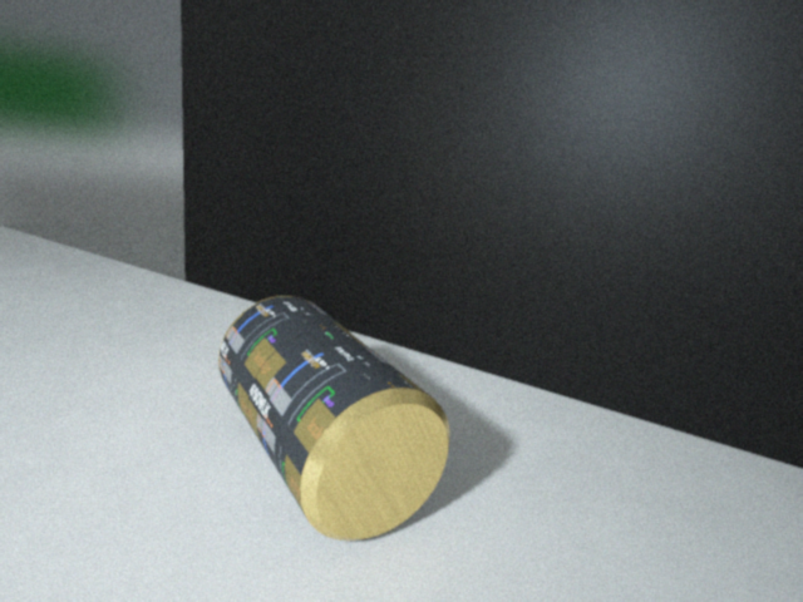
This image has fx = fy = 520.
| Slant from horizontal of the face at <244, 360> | 65 degrees |
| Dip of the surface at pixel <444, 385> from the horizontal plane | 0 degrees |
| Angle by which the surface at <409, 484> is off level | 90 degrees |
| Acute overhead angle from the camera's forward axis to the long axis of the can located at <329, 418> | 34 degrees |
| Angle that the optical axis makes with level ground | 18 degrees |
